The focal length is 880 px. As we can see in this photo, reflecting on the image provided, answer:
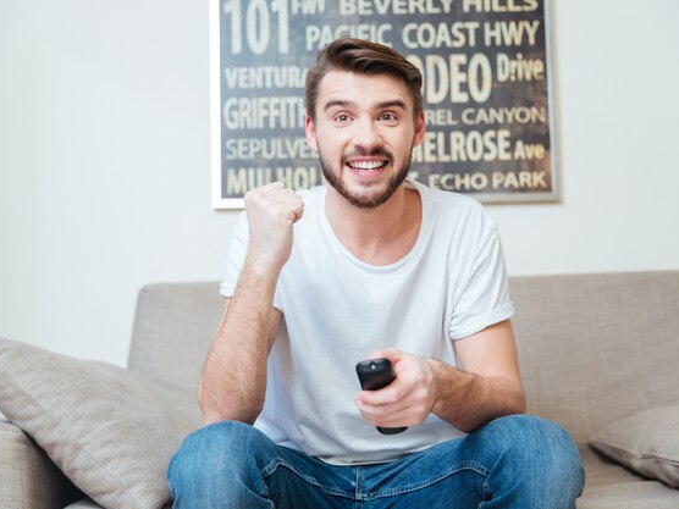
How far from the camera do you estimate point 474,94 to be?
2511 mm

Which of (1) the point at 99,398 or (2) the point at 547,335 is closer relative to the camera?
(1) the point at 99,398

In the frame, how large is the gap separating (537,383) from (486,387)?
710 mm

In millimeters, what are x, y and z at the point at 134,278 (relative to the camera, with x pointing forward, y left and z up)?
(2488, 578, -69)

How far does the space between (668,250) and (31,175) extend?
183 cm

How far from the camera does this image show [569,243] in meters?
2.51

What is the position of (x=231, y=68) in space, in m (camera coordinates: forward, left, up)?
(2.49, 0.31, 0.53)

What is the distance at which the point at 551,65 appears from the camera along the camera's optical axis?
8.26 feet

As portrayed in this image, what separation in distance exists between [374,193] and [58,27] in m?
1.28

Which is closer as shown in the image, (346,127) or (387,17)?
(346,127)

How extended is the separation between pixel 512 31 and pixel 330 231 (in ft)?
3.55

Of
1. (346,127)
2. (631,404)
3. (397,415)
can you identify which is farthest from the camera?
(631,404)

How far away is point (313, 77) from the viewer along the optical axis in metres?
1.81

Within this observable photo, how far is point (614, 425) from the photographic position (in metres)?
2.04

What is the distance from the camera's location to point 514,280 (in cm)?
227

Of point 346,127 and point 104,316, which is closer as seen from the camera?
point 346,127

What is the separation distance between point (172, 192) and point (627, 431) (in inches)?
53.5

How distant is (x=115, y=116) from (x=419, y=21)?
2.97 ft

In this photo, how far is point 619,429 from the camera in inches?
78.6

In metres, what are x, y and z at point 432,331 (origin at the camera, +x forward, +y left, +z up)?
(1.70, -0.18, -0.15)

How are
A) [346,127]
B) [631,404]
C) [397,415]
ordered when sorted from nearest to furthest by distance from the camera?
[397,415] < [346,127] < [631,404]

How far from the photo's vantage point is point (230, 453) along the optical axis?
1339 mm

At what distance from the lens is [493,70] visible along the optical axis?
2519 mm
